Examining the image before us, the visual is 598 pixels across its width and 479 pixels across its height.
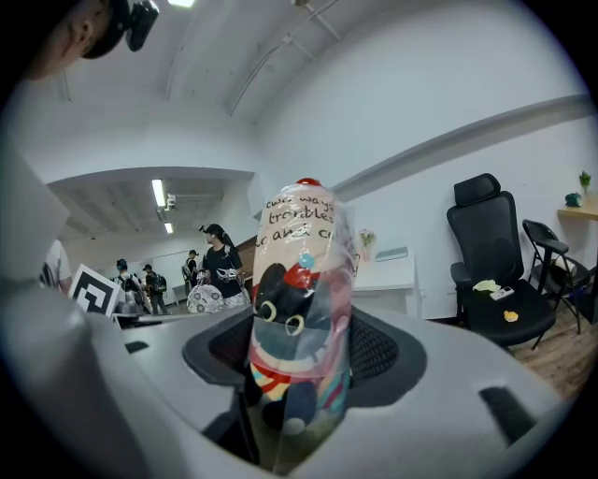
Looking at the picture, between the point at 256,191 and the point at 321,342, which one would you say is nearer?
the point at 321,342

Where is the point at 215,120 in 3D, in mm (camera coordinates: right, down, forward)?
(-1158, -1620, 1433)

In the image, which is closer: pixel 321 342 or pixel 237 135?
pixel 321 342

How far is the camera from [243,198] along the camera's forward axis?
8.514 ft

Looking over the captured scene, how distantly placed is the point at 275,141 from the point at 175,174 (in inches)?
50.91

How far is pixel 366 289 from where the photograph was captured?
0.669 meters

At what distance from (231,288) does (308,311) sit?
1.669 m

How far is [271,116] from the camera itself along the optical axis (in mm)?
1614

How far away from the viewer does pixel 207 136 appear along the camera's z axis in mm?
1348

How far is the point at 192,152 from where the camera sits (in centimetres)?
120.5

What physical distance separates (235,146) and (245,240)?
1.779m

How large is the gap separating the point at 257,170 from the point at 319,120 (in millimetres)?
995

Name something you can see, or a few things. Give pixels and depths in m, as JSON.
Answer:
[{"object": "umbrella", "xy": [302, 327], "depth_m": 0.063}]

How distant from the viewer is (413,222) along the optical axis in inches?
36.53

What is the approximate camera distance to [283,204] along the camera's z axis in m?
0.085

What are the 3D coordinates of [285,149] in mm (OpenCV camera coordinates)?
(-165, -1067, 1535)

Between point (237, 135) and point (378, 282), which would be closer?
point (378, 282)

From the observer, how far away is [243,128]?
1.729m
